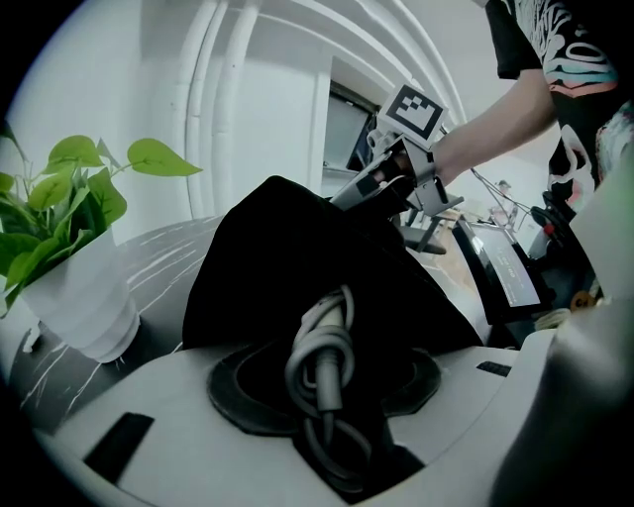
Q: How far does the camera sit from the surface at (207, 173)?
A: It's 0.485 metres away.
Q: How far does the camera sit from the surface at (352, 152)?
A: It's 1.496 metres away.
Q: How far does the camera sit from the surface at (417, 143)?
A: It's 0.117 metres away.
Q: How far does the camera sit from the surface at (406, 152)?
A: It's 0.127 metres away.
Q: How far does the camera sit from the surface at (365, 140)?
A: It's 1.396 metres away.
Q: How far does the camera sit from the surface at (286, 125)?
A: It's 0.696 metres away.
